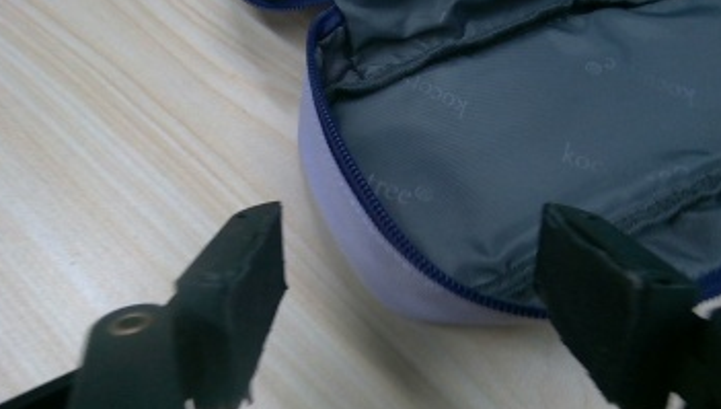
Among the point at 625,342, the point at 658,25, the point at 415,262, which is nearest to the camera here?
the point at 625,342

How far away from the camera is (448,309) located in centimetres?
13.5

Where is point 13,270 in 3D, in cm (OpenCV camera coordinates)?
(-12.0, 2.3, 15.6)

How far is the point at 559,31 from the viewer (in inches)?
7.75

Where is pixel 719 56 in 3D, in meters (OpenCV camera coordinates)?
(0.159, -0.065, 0.192)

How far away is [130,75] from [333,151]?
0.125 metres

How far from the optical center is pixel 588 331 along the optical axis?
0.259ft

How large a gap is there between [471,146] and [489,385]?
3.42 inches

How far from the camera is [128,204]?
16.6 centimetres

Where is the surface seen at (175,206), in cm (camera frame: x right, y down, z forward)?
(-6.8, 0.1, 16.6)

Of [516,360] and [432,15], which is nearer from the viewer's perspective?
[516,360]

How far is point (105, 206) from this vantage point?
165 mm

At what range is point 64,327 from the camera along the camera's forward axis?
0.489 feet

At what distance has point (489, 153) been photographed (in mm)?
173

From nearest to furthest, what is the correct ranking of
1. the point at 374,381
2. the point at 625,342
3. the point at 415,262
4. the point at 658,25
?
the point at 625,342, the point at 415,262, the point at 374,381, the point at 658,25

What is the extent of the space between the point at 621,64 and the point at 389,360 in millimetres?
160

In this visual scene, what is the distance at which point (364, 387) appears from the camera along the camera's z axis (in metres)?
0.142

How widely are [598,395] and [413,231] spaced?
0.080 meters

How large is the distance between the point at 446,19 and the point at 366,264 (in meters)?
0.114

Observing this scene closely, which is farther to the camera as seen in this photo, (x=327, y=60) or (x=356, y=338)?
(x=327, y=60)

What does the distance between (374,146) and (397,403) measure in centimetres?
9.2

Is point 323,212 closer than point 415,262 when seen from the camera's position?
No

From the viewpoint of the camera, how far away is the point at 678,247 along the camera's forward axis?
159mm
